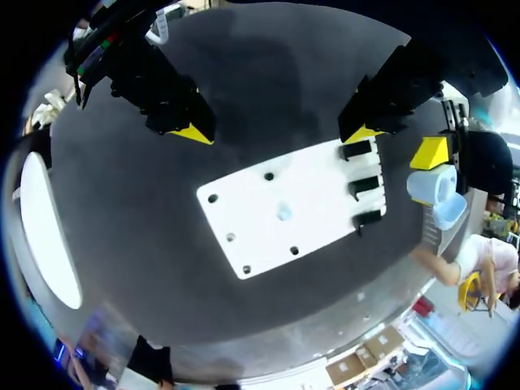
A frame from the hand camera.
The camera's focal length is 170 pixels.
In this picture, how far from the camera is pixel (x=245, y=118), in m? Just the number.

0.210

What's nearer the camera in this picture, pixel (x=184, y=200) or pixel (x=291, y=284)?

pixel (x=184, y=200)

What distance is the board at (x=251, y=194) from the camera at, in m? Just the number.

0.229

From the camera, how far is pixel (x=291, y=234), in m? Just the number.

0.255

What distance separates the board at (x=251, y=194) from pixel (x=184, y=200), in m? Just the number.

0.096

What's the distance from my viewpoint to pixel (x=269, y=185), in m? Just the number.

0.231

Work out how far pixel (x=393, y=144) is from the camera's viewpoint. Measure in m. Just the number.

0.261

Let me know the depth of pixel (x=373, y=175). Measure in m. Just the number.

0.238

